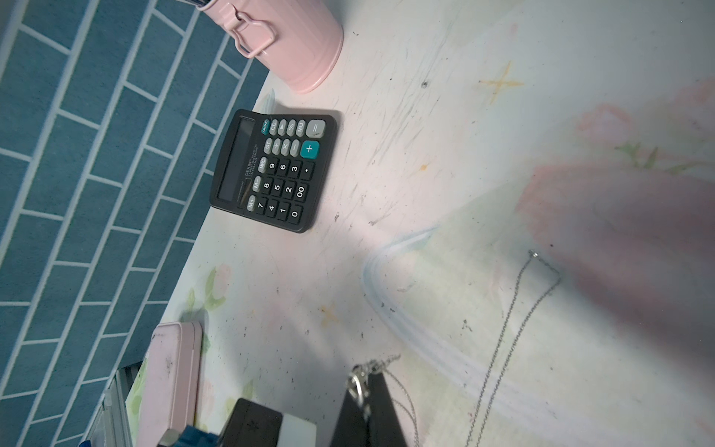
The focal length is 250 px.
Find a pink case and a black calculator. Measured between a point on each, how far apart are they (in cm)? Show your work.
Pink case: at (167, 408), depth ~ 29.4 cm
Black calculator: at (276, 149), depth ~ 28.1 cm
Gap across the image ~ 30.9 cm
Depth gap = 29.4 - 28.1 = 1.3 cm
Total distance = sqrt(gap across the image**2 + depth gap**2) = sqrt(30.9**2 + 1.3**2) = 30.9 cm
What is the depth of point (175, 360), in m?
0.305
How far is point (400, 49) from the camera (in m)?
0.243
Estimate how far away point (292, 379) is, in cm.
23.6
